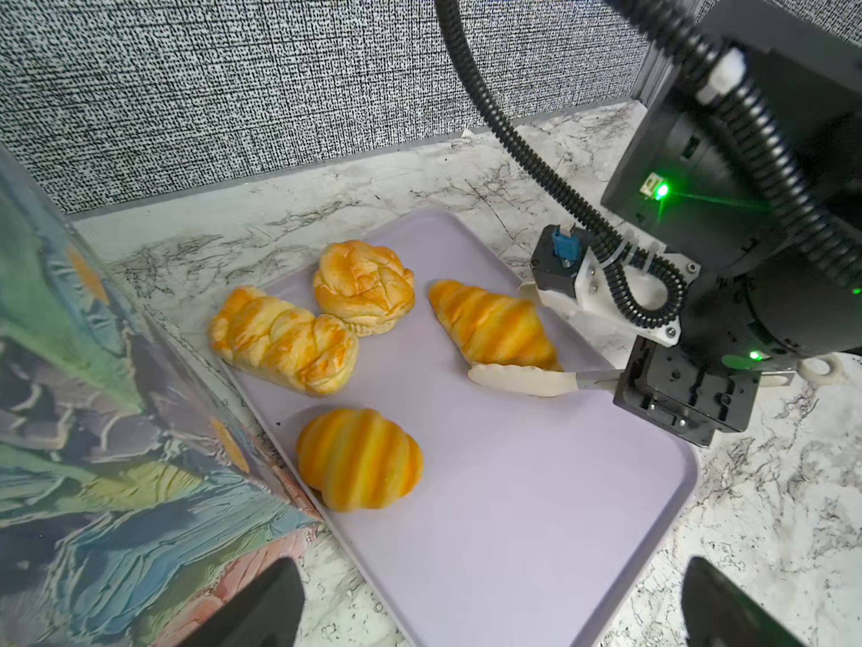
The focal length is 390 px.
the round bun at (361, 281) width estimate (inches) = 3
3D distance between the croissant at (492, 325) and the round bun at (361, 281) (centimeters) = 12
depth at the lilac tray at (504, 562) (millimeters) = 289
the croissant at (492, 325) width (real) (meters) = 0.06
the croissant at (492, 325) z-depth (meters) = 0.35
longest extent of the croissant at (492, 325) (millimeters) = 113
